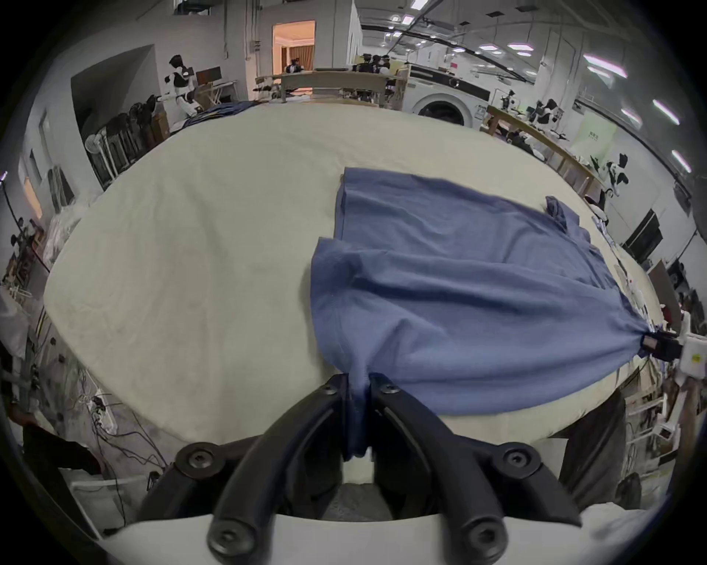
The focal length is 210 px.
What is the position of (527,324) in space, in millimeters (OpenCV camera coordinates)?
(158, 38, 147)

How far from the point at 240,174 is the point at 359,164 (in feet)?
0.622

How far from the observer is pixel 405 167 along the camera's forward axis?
314 mm

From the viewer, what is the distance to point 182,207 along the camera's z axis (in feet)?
0.725

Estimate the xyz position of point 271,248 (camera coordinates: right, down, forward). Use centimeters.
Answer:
(-8.0, -3.4, 19.1)

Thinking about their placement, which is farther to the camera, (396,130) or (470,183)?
(396,130)

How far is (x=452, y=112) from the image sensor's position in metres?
1.003

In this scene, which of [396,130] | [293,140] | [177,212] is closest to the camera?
[177,212]

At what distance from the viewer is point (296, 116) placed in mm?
510

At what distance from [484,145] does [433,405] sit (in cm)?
87.7

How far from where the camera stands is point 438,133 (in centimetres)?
53.8

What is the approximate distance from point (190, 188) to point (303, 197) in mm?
205

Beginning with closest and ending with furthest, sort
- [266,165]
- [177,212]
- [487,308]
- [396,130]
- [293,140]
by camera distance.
1. [487,308]
2. [177,212]
3. [266,165]
4. [293,140]
5. [396,130]

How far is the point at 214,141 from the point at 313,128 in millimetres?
261

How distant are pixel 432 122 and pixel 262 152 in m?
0.741

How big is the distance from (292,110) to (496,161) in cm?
72.2

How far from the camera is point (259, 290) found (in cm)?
16.7

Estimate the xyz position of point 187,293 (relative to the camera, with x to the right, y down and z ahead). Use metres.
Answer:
(-0.159, 0.010, 0.160)

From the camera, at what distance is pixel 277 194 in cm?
23.9

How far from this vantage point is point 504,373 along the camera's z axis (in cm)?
12.9

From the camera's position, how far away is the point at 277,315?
0.163 metres

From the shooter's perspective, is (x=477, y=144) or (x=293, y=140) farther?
(x=477, y=144)

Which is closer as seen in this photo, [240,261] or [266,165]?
[240,261]
